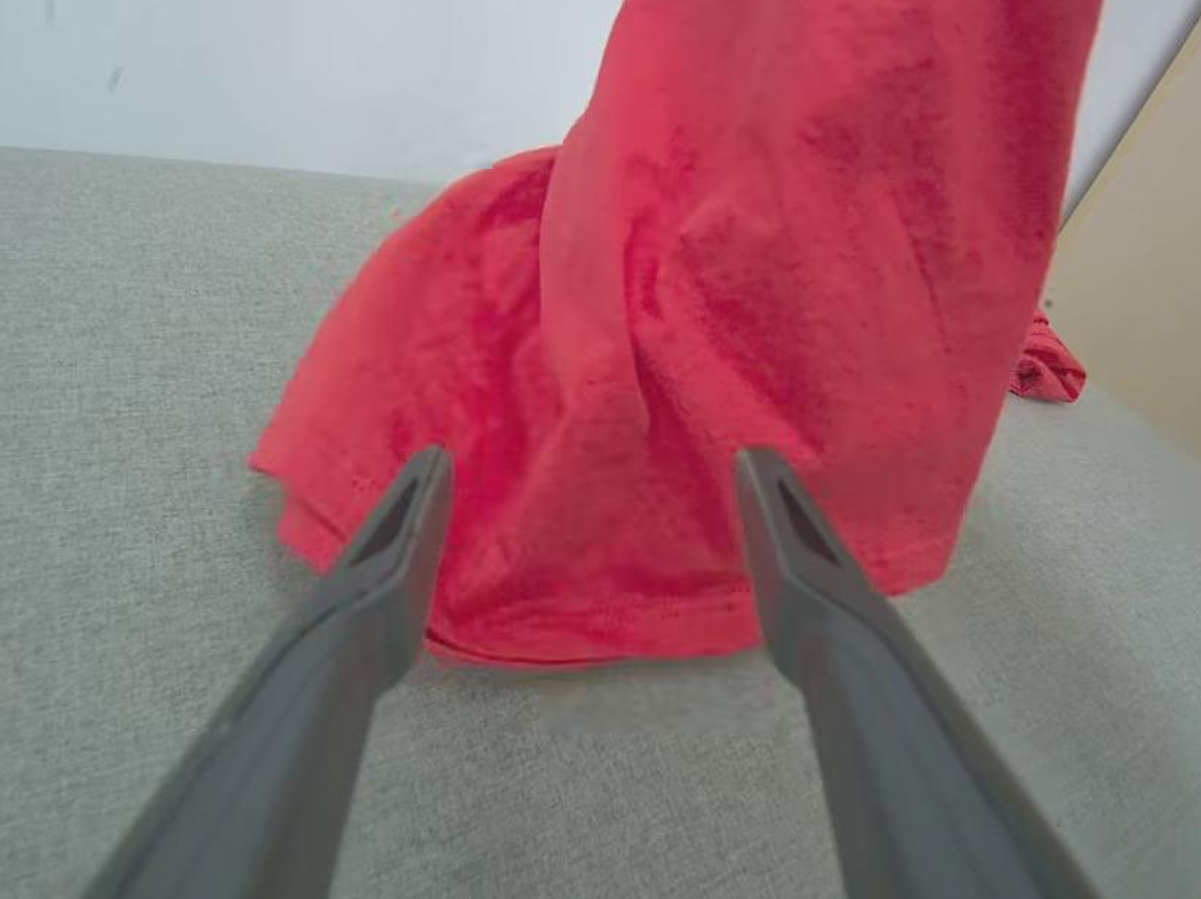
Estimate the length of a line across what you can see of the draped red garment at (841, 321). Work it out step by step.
Real size ≈ 14.4 cm
Edges: (578, 121), (991, 435)
Apparent size = √((991 − 578)² + (435 − 121)²) = 519 px
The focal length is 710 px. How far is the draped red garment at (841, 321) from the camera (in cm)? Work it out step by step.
Depth = focal length × real size / apparent size = 710 × 14.4 / 519 = 19.7 cm
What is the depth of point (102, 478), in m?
0.19
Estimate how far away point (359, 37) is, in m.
0.48
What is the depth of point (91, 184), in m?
0.31
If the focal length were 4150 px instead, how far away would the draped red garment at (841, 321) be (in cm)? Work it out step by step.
Depth = focal length × real size / apparent size = 4150 × 14.4 / 519 = 115.1 cm
